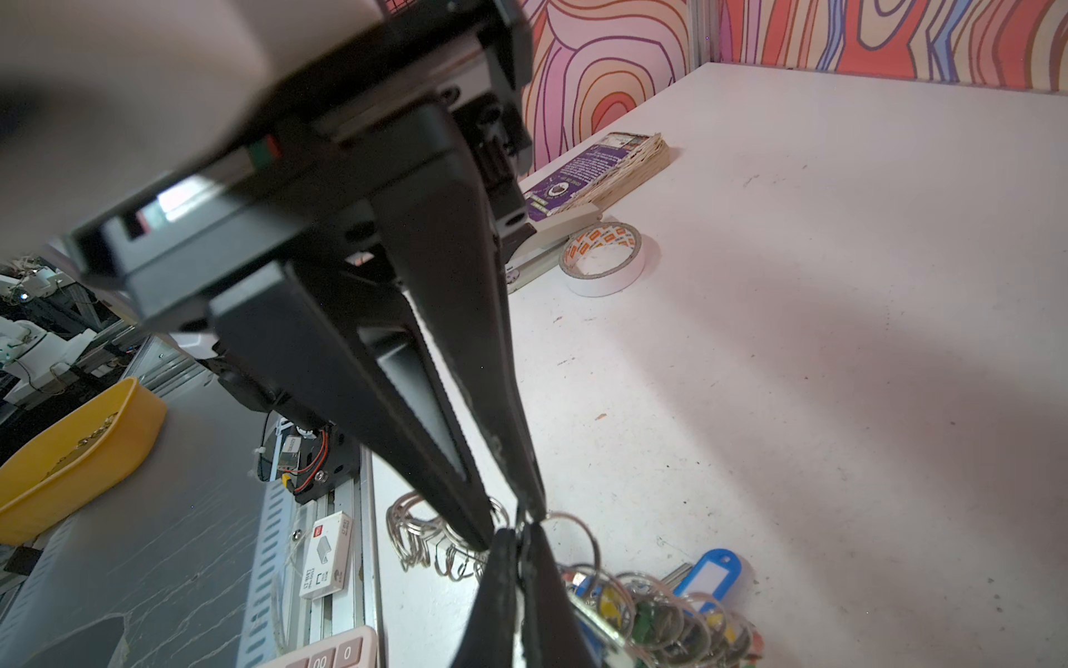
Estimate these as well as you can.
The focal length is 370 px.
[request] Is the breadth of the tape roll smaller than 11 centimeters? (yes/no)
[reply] yes
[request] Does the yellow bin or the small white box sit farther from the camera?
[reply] the yellow bin
